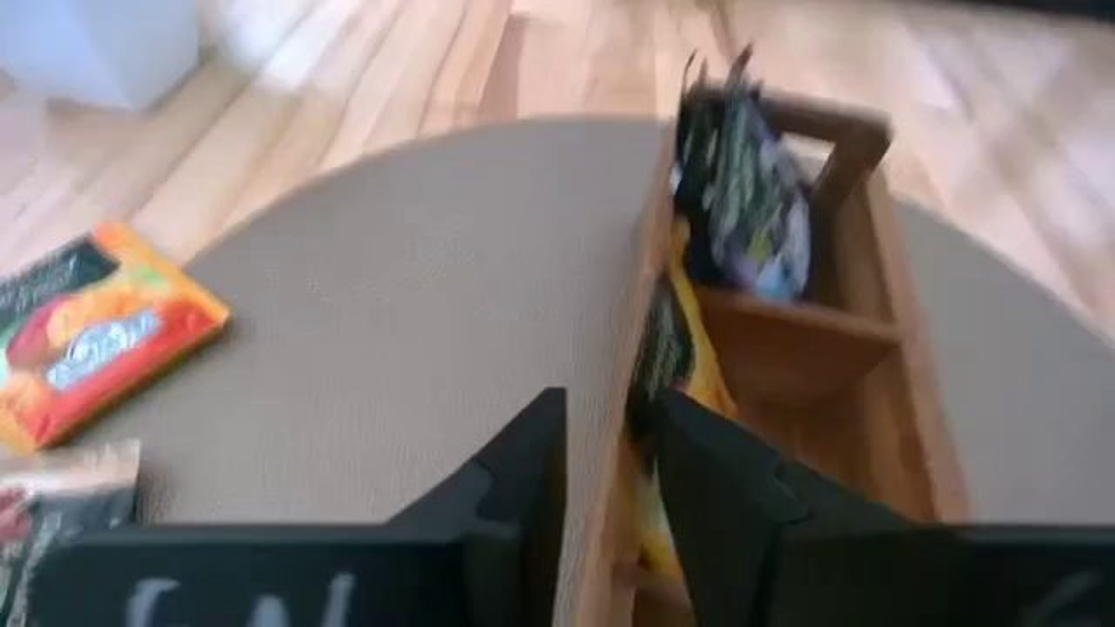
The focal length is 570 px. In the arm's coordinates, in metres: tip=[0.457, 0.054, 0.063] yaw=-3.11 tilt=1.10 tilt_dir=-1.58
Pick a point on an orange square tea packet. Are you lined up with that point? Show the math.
Orange square tea packet: pixel (96, 349)
Going straight down, the gripper lands at: (613, 419)
Offset right in the picture: about -0.151 m
Offset up in the picture: about 0.052 m
Picture right, in the arm's axes = (cos(yaw), sin(yaw)) = (cos(-3.11), sin(-3.11)) = (-1.000, -0.032)
Picture up, in the arm's axes = (-sin(yaw), cos(yaw)) = (0.032, -1.000)
Move = offset right * picture right + offset up * picture up = -0.151 * (-1.000, -0.032) + 0.052 * (0.032, -1.000) = (0.153, -0.047) m
Goal = tip + move = (0.457, 0.054) + (0.153, -0.047) = (0.610, 0.007) m
Length of the move = sqrt(0.153^2 + (-0.047)^2) = 0.160 m
Lined up (within 0.02 m)? 0.160 >= 0.02, so no
